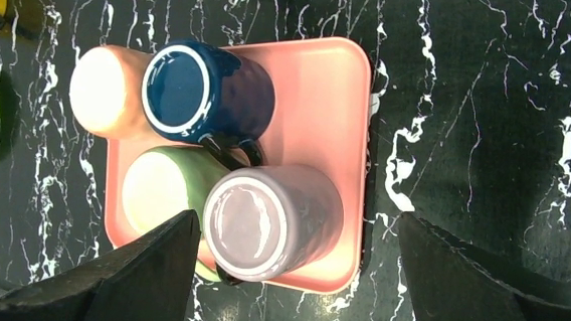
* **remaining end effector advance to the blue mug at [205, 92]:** 15.6cm.
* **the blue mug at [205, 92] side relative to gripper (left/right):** Left.
